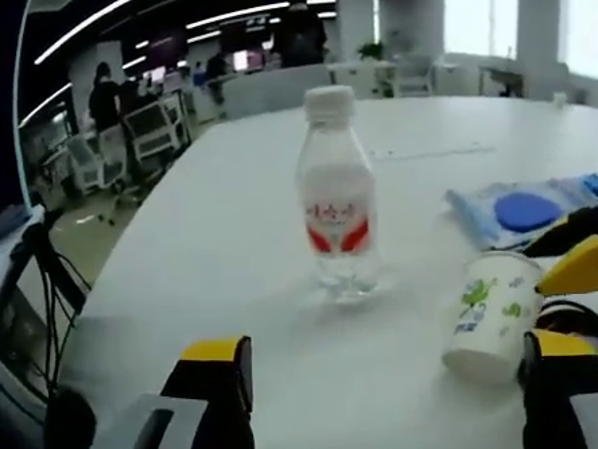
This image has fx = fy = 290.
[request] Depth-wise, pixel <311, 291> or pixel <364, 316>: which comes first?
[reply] Pixel <364, 316>
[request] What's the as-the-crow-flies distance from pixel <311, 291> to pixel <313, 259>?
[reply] Approx. 4.7 centimeters
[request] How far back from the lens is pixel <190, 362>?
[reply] Approx. 8.7 centimeters
